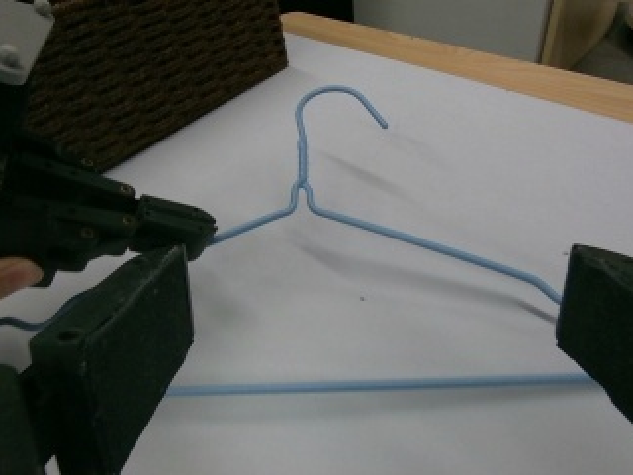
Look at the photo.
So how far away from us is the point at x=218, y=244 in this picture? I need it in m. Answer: 0.293 m
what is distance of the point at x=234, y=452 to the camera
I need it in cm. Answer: 19.6 cm
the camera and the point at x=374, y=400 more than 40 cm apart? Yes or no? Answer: no
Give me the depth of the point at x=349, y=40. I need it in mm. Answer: 524 mm
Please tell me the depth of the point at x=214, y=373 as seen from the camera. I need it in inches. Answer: 8.9 in
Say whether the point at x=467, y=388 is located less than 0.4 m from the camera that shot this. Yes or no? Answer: yes
